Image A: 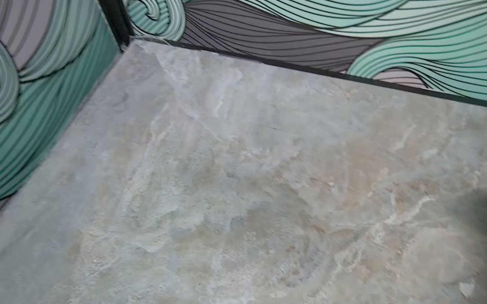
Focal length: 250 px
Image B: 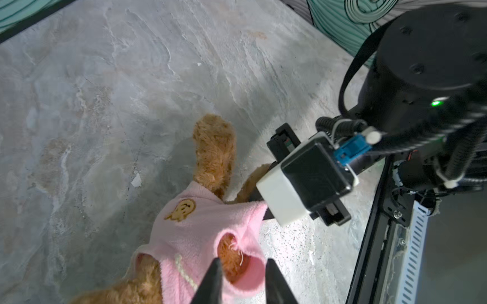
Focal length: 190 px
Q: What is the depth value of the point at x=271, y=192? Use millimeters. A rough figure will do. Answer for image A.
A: ~327 millimetres
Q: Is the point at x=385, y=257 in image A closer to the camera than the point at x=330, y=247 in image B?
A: yep
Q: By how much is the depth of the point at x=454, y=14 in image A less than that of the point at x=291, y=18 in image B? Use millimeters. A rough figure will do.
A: 140 millimetres
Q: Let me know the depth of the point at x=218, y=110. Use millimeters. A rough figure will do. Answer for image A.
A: ~409 millimetres
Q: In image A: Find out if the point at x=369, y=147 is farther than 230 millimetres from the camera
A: yep
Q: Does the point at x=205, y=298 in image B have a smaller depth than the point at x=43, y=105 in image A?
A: yep
